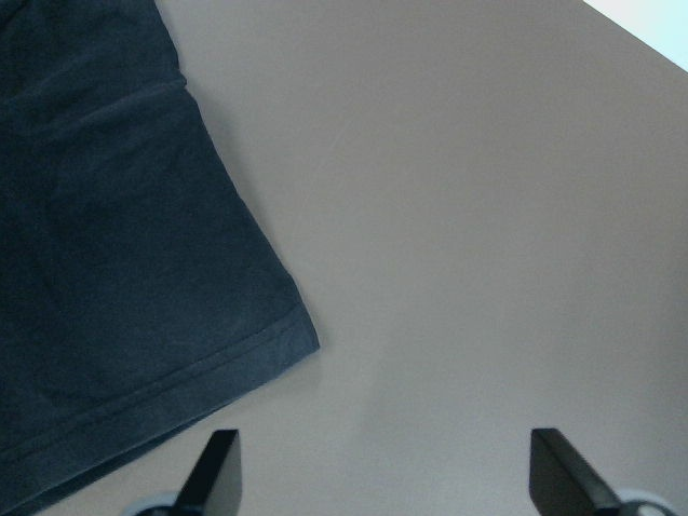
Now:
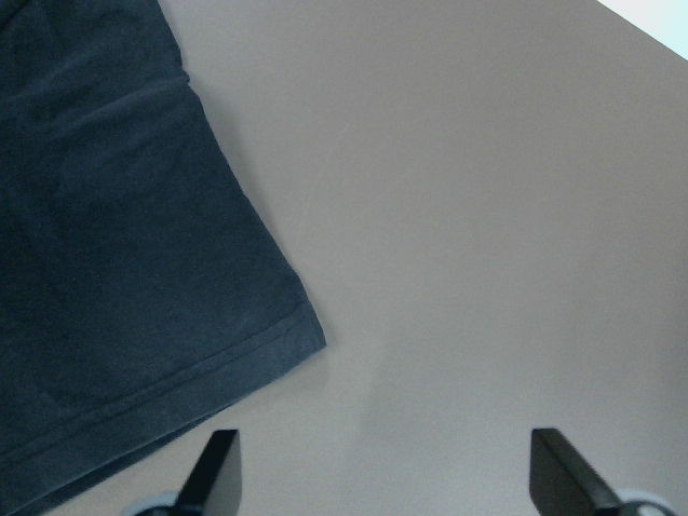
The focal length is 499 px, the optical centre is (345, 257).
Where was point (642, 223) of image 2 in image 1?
[634, 228]
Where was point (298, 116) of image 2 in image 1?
[294, 119]
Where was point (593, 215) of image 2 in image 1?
[586, 219]
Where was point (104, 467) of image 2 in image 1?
[98, 467]
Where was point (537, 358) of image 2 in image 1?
[529, 361]
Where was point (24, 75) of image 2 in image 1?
[21, 76]
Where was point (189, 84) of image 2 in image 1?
[186, 87]
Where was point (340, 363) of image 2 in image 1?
[334, 364]
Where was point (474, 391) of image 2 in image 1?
[467, 393]
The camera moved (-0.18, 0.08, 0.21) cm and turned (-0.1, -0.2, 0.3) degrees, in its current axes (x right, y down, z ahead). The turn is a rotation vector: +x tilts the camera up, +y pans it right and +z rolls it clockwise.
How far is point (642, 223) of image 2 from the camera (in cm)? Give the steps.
Match in image 1: (634, 228)
Lens distortion: small
With the camera's turn undone = (634, 228) rotated by (0.1, 0.2, -0.3) degrees = (636, 226)
Parallax in x = 636 - 642 = -6 px, too small to triangulate
Estimated depth: about 32.0 cm
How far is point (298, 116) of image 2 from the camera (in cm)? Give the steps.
Match in image 1: (294, 119)
Lens distortion: small
With the camera's turn undone = (294, 119) rotated by (0.1, 0.2, -0.3) degrees = (295, 118)
Parallax in x = 295 - 298 = -3 px, too small to triangulate
Estimated depth: about 28.6 cm
